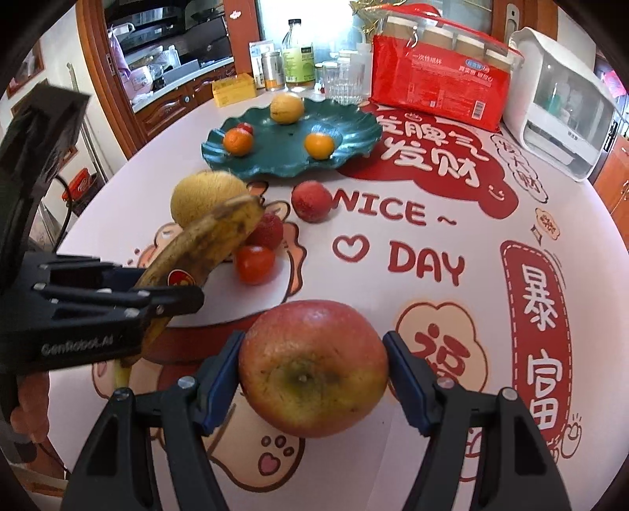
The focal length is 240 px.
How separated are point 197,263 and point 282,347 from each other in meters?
0.09

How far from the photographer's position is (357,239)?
0.656ft

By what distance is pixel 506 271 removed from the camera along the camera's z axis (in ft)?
0.57

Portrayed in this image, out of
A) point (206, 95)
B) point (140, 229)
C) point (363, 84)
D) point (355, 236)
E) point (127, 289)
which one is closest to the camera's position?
point (127, 289)

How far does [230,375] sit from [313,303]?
1.87 inches

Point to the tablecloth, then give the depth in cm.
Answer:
[425,259], 18.6 cm

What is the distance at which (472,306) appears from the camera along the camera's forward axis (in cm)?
16.0

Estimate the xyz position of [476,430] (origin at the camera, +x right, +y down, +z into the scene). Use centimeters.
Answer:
(11.1, 11.0, 11.0)

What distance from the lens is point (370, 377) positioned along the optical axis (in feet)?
0.28

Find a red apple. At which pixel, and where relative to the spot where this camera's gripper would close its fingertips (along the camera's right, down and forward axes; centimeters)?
[312, 367], offset (-0.2, -0.1, -4.6)

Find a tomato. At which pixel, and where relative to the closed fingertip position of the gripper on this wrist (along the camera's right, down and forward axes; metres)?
(254, 264), offset (-0.044, -0.041, 0.039)

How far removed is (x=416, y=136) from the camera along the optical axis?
12.10 inches

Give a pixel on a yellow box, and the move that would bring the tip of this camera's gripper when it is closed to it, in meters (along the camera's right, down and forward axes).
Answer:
[232, 90], offset (-0.194, -0.455, 0.291)

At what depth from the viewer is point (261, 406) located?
0.274 feet

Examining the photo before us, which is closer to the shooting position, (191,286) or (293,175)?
(191,286)

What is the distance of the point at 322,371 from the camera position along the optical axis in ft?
0.27

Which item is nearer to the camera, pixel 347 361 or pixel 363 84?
pixel 347 361

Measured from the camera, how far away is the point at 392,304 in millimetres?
167

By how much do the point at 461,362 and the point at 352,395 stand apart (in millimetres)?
108

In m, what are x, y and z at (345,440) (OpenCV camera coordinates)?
(0.018, 0.104, 0.120)

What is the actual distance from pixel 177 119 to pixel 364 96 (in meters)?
1.31

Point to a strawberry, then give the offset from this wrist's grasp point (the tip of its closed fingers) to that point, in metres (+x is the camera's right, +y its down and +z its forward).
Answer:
(267, 230), offset (-0.038, -0.067, 0.050)

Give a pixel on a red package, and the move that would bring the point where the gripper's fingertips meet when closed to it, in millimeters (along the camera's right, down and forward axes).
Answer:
(436, 90), offset (225, -371, 182)
